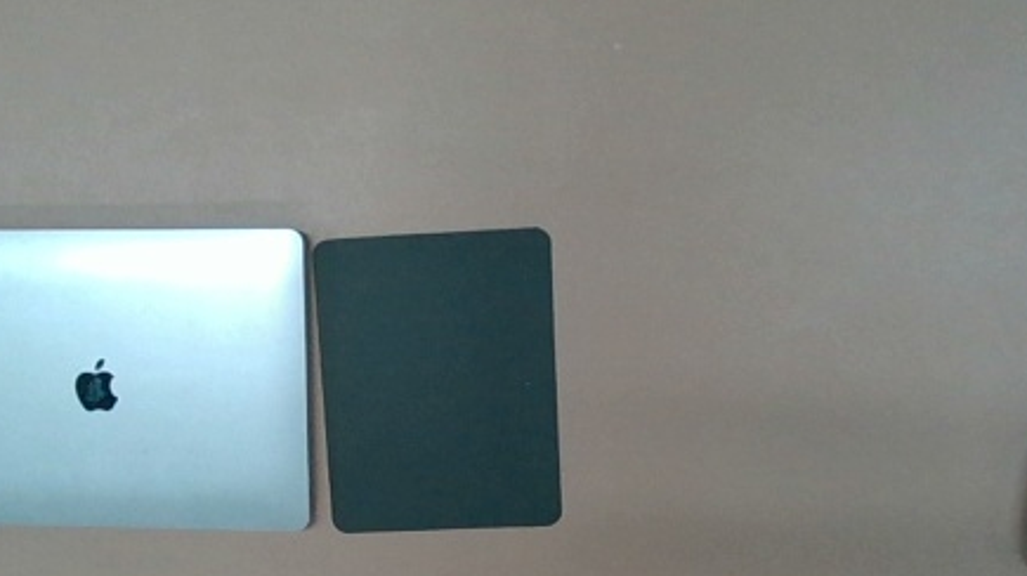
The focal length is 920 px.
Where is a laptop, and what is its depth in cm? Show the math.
Position in the image: (93, 381)
Edges: (95, 232), (95, 525)
Apparent size = 525 − 232 = 293 px
Actual size ≈ 20.9 cm
Distance = focal length × actual size ÷ apparent size = 920 × 20.9 ÷ 293 = 65.6 cm
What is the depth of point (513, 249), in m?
0.625
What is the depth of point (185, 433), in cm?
64.5
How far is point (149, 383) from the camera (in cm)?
64.1
